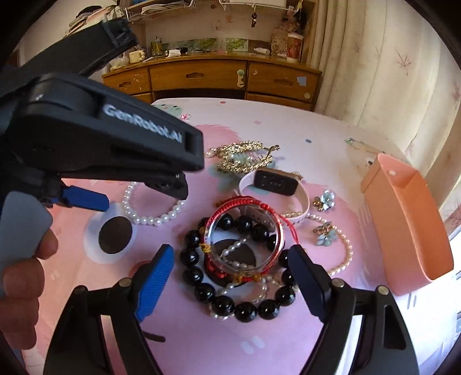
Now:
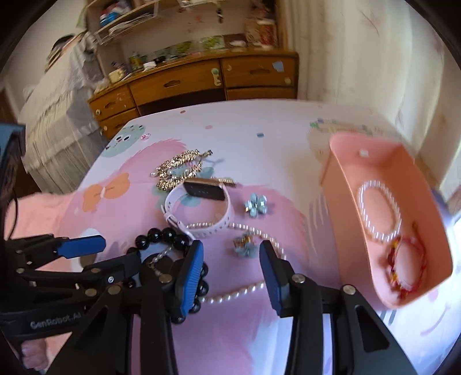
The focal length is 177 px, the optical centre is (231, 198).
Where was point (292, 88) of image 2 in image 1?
[309, 103]
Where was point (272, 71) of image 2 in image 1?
[295, 84]
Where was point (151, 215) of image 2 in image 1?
[213, 197]
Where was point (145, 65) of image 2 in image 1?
[169, 51]
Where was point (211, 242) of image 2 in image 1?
[289, 231]
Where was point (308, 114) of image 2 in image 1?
[342, 132]
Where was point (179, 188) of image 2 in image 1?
[253, 172]
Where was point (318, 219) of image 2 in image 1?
[366, 220]
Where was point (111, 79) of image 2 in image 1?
[131, 59]
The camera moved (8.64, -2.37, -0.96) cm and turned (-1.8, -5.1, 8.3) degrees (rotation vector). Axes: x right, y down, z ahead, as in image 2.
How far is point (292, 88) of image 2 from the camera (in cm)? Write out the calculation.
In image 1: (309, 103)
Lens distortion: too large to triangulate
Depth ≈ 67.5 cm
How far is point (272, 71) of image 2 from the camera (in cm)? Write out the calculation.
In image 1: (295, 84)
Lens distortion: too large to triangulate
Depth ≈ 62.0 cm
